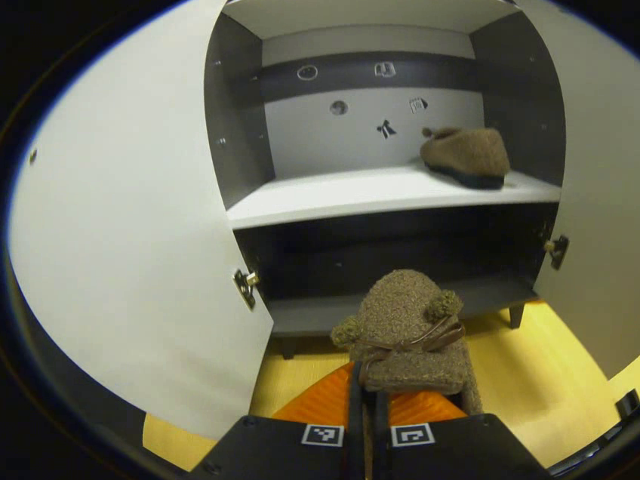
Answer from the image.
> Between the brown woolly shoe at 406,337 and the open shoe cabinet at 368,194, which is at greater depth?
the open shoe cabinet
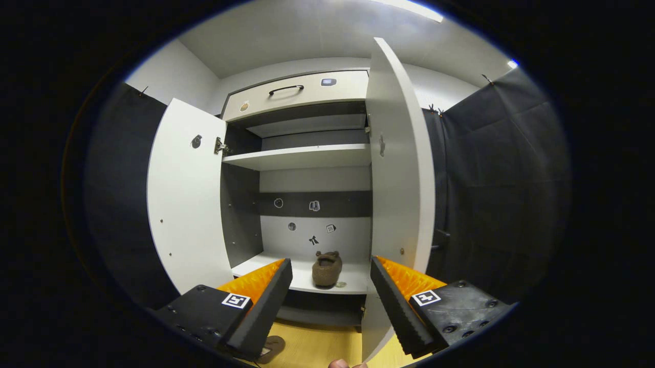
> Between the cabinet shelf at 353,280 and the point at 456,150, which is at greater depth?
the point at 456,150
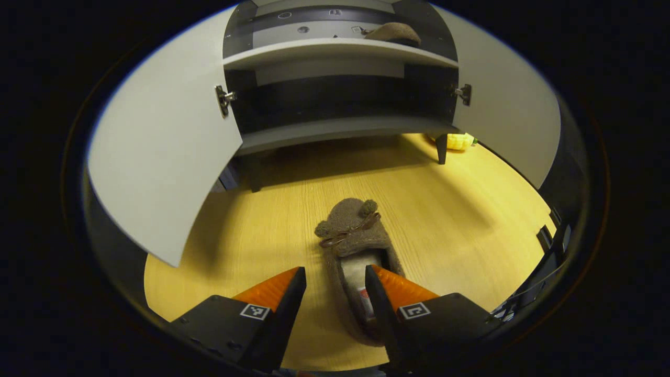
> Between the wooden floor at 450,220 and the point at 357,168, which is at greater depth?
the point at 357,168
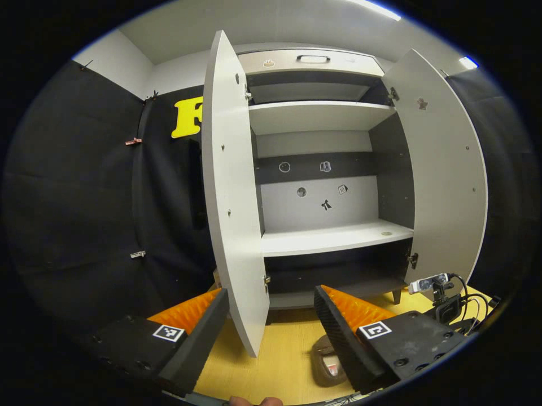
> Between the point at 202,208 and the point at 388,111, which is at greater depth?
the point at 202,208
